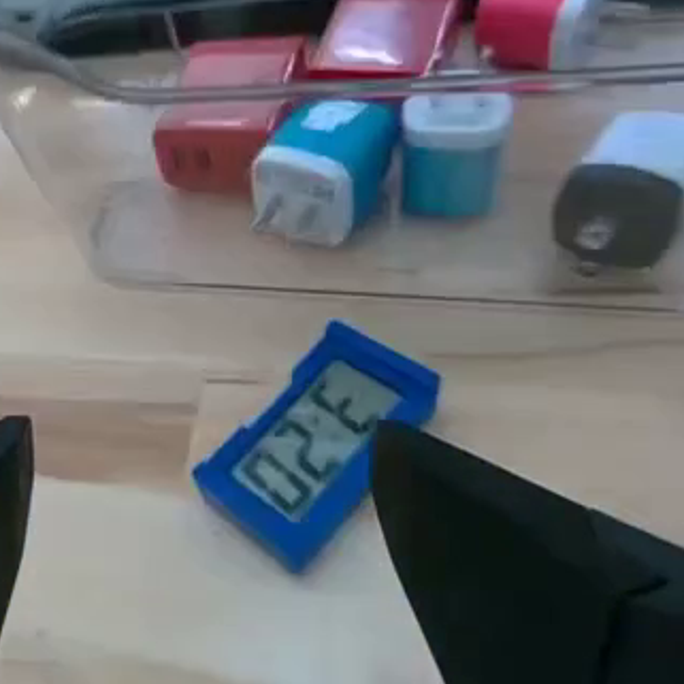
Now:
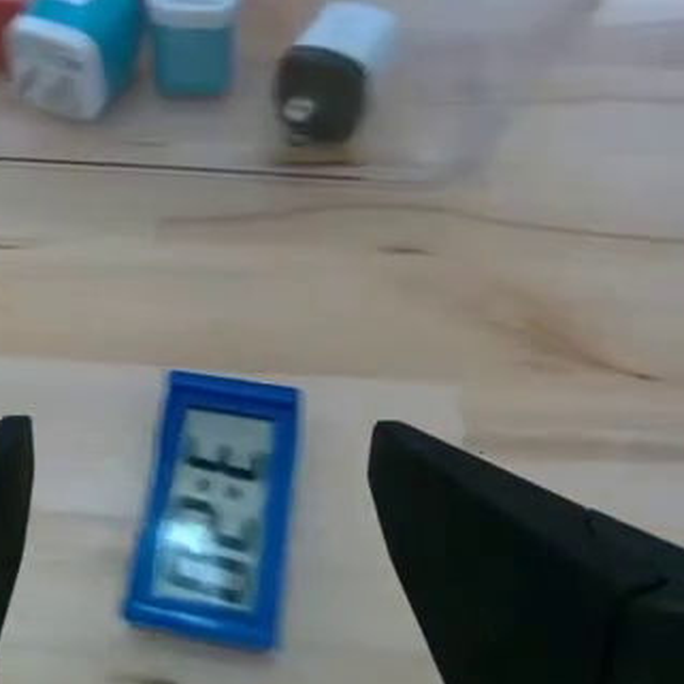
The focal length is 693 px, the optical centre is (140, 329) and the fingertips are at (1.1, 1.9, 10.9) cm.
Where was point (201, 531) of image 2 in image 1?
out of view
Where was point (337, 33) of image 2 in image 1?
[641, 148]
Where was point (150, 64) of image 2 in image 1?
[396, 189]
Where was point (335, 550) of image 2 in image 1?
out of view
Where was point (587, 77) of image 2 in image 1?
out of view
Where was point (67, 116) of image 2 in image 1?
[312, 243]
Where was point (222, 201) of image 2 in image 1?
[496, 337]
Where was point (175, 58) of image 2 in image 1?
[429, 182]
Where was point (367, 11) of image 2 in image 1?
[678, 122]
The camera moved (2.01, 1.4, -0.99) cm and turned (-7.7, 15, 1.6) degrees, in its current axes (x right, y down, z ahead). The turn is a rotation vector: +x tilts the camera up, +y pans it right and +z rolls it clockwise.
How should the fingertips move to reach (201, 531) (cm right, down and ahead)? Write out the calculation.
Same point in image 1: out of view, so can't triangulate
Estimated depth ≈ 17.2 cm
Right of the camera = (x − centre x) × depth ÷ focal length = (201 − 140) × 17.2 ÷ 693 = 1.5 cm
Down from the camera = (y − centre y) × depth ÷ focal length = (531 − 329) × 17.2 ÷ 693 = 5.0 cm
Offset = (right, down, depth) − fingertips = (1.5, 5.0, 17.2) − (1.1, 1.9, 10.9) = (0.4, 3.1, 6.3) cm
Between the fingers? no
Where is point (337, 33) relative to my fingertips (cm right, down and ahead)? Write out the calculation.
Same point in image 1: (641, 148)
Lens distortion: small
Without the rotation = (641, 148) rotated by (7.7, -15, -1.6) degrees = (413, 66)
Disparity in x = 413 − 337 = 76 px
Pixels from centre = 413 − 140 = 273 px
Depth = (focal length × move right − pixels from centre × move ahead) ÷ disparity = (693 × 2.01 − 273 × (-0.99)) ÷ 76 = (1392.93 − (-270.27)) ÷ 76 = 1663.2 ÷ 76 = 21.9 cm
Right of the camera = (x − centre x) × depth ÷ focal length = (337 − 140) × 21.9 ÷ 693 = 6.2 cm
Down from the camera = (y − centre y) × depth ÷ focal length = (33 − 329) × 21.9 ÷ 693 = -9.4 cm
Offset = (right, down, depth) − fingertips = (6.2, -9.4, 21.9) − (1.1, 1.9, 10.9) = (5.1, -11.3, 11.0) cm
Between the fingers? no
